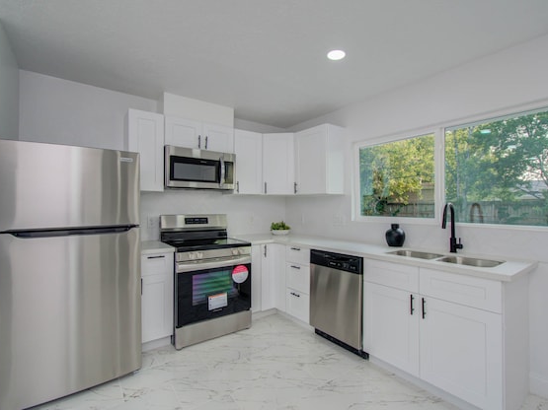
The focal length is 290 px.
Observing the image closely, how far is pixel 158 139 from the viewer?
3.00 metres

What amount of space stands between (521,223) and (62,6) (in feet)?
11.3

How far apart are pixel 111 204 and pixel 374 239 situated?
249cm

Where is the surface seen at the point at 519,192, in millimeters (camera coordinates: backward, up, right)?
(-2194, 95, 1898)

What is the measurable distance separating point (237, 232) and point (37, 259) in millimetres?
2252

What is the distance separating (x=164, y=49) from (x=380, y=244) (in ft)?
8.61

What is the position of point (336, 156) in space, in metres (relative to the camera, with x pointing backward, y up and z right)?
(-3.44, 0.58, 0.74)

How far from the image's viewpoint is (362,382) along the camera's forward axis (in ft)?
7.15

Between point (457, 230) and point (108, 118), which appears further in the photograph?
point (108, 118)

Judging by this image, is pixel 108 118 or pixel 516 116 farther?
pixel 108 118

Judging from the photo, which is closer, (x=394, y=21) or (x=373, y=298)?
(x=394, y=21)

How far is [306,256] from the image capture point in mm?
3090

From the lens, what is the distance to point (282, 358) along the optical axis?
2554 mm

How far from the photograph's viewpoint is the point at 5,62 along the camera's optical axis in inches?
84.8

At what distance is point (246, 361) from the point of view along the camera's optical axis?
2.52 m

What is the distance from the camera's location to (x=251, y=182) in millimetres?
3670

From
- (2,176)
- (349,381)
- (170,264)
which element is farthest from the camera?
(170,264)

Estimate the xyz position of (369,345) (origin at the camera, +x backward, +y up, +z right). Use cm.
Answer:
(-244, -118, 81)

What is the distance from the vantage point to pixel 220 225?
3664 mm

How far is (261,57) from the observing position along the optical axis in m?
2.37

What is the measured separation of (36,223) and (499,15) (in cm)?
320

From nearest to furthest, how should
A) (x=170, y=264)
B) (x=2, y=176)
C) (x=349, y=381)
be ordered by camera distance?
(x=2, y=176)
(x=349, y=381)
(x=170, y=264)

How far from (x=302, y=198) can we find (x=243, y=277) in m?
1.54
